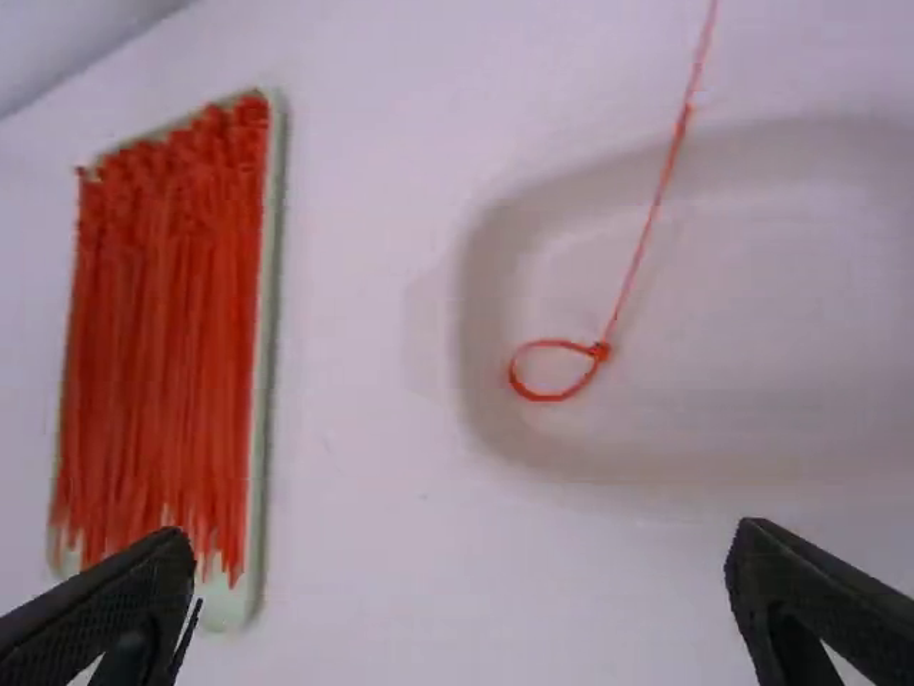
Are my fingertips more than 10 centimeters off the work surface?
yes
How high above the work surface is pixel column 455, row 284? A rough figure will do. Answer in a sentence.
Pixel column 455, row 284 is 4 centimeters above the work surface.
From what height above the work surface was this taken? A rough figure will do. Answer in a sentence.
The camera is 25 centimeters above the work surface.
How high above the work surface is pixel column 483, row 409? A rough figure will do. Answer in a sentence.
Pixel column 483, row 409 is 3 centimeters above the work surface.
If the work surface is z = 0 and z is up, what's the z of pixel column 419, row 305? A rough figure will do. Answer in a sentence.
Relative to the work surface, the height of pixel column 419, row 305 is 4 centimeters.
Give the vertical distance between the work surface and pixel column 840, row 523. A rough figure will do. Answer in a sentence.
Relative to the work surface, the height of pixel column 840, row 523 is 0 centimeters.
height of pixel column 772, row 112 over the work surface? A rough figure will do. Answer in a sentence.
Measured up from the work surface, pixel column 772, row 112 is at 3 centimeters.
